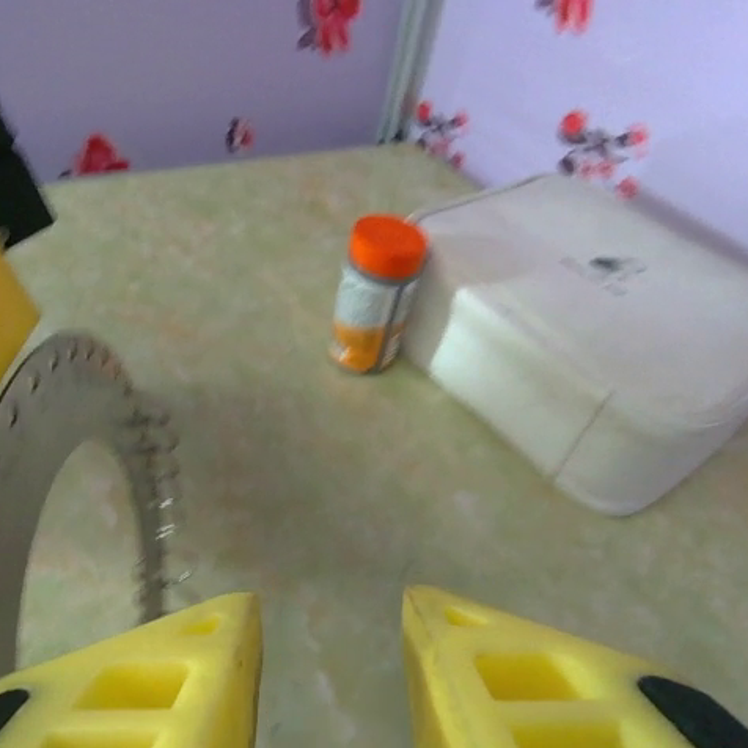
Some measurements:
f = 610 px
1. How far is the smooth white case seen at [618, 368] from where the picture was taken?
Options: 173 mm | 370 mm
370 mm
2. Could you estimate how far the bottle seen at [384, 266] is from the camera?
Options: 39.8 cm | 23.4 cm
39.8 cm
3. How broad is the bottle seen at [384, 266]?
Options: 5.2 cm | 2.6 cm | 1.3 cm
5.2 cm
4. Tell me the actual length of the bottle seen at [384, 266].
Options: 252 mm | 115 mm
115 mm
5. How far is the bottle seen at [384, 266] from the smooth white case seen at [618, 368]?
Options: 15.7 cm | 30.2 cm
15.7 cm
